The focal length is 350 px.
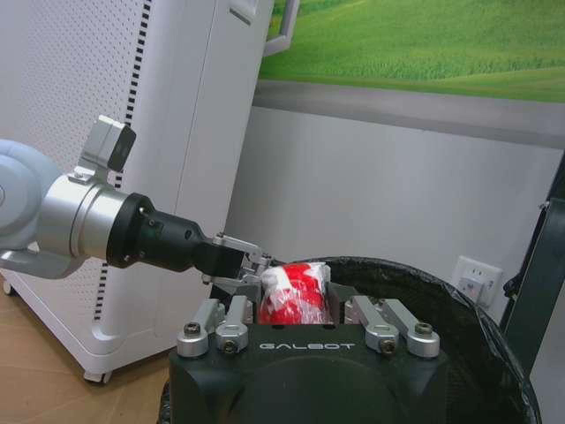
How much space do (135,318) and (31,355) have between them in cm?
28.0

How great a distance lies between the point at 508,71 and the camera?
70.6cm

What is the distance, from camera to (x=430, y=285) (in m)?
0.28

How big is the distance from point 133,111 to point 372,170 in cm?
57.0

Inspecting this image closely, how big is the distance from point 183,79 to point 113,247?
44.7 centimetres

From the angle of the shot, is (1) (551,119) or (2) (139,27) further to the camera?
(1) (551,119)

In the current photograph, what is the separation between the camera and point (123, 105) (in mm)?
608

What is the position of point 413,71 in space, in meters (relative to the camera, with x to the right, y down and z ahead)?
(0.323, -0.340, 0.818)

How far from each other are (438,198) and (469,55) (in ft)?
1.04

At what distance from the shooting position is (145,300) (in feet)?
2.34

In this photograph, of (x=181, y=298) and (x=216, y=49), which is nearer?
(x=216, y=49)

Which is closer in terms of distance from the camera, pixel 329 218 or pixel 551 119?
pixel 551 119

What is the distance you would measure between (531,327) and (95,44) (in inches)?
34.16

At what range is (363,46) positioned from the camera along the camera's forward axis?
0.89 metres

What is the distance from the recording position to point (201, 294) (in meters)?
0.85

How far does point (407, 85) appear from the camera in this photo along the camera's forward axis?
2.713ft

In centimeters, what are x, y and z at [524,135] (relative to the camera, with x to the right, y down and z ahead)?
(49.7, -15.9, 69.0)

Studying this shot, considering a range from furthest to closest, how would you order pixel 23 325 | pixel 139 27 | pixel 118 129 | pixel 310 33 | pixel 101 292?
1. pixel 310 33
2. pixel 23 325
3. pixel 101 292
4. pixel 139 27
5. pixel 118 129

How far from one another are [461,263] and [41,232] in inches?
30.23

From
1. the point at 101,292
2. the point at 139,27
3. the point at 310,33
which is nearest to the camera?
the point at 139,27

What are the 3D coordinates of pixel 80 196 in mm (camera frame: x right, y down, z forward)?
(-160, -15, 279)

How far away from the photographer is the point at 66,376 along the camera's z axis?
2.383 ft

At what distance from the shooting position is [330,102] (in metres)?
0.95
